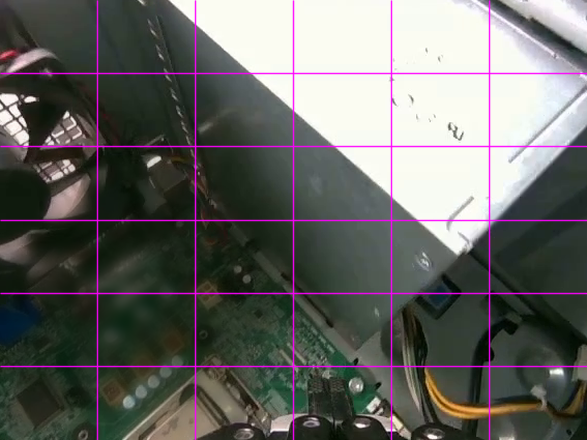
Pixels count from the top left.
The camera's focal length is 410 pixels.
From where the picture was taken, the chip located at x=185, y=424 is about 19.9 cm away.
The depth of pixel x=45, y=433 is 20.2 cm.
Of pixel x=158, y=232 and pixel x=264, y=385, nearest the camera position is pixel x=264, y=385.
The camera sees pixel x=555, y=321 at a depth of 23.4 cm.
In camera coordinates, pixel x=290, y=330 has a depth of 22.8 cm.
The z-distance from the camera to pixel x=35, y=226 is 16.4 cm.
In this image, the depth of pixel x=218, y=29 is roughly 12.9 cm.
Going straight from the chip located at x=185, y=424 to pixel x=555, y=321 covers 21.5 cm.
